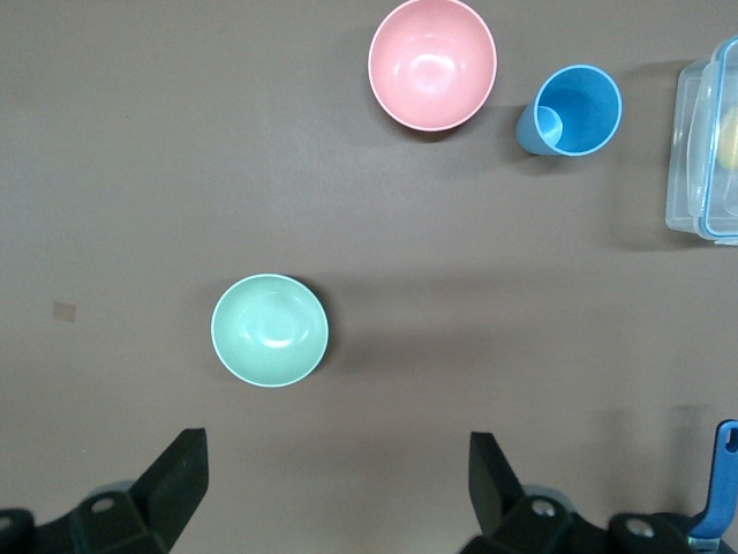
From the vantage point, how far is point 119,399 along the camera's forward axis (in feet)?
1.926

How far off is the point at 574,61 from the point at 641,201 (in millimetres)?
183

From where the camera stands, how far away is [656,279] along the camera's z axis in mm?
548

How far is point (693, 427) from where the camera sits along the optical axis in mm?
577

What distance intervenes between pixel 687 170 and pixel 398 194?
1.059 ft

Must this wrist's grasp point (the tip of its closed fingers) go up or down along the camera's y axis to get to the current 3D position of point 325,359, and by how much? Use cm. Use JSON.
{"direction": "down", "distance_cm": 4.4}

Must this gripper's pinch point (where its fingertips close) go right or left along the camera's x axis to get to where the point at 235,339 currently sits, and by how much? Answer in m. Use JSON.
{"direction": "left", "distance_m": 0.155}

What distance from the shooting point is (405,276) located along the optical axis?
55.4 centimetres

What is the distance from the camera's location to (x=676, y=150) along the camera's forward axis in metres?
0.518

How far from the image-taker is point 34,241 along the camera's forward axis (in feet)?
1.824

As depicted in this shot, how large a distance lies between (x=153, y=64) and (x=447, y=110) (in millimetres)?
349

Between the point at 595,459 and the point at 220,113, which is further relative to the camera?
the point at 595,459

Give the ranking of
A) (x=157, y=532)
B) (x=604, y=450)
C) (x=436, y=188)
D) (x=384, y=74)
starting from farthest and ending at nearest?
(x=604, y=450), (x=436, y=188), (x=384, y=74), (x=157, y=532)

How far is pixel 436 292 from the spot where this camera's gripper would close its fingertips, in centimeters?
40.5

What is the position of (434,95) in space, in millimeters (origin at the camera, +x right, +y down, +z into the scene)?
(72, -211, 512)

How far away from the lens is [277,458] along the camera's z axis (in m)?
0.596

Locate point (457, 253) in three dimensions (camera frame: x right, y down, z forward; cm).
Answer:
(10.4, -3.1, 54.8)

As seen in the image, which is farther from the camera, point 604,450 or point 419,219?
point 604,450

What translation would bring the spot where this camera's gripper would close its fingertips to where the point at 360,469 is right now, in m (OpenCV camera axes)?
(-0.005, 0.195, 0.432)

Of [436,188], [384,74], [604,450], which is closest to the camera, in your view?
[384,74]

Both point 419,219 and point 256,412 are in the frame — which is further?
point 256,412

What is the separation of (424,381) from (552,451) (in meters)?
0.197

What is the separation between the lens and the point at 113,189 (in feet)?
1.785

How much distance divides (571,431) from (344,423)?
29.8 cm

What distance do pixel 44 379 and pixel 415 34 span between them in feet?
2.082

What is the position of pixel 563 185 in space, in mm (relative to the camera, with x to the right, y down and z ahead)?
(229, -112, 533)

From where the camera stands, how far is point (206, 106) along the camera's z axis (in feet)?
1.728
